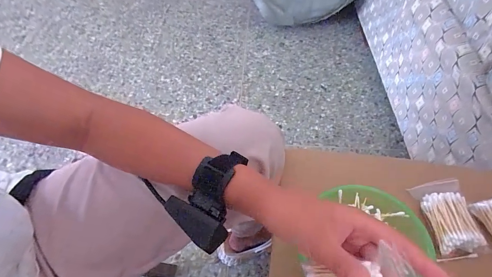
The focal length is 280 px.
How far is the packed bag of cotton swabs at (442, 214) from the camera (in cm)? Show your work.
Endpoints: (432, 182), (468, 257)
Physical size: about 11.9 cm
Apparent size = sqrt((468 - 432)^2 + (257 - 182)^2) = 83 px
Depth = focal length * physical size / apparent size = 280 * 11.9 / 83 = 40.1 cm
